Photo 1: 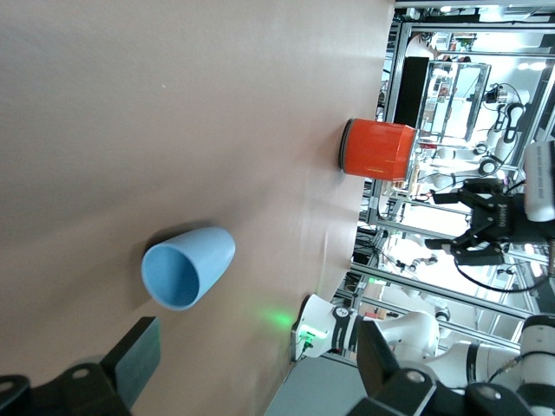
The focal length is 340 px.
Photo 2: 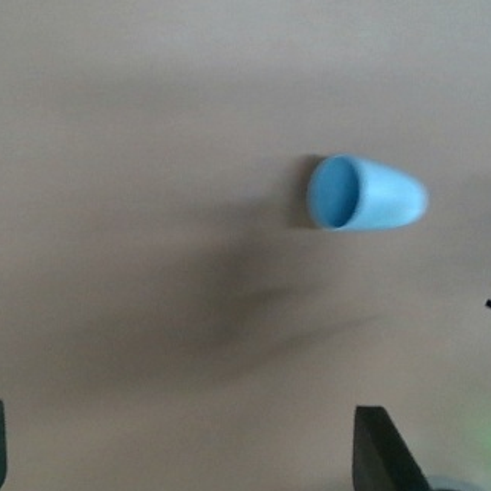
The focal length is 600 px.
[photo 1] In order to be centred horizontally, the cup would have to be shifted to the right.
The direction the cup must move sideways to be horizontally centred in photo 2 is left.
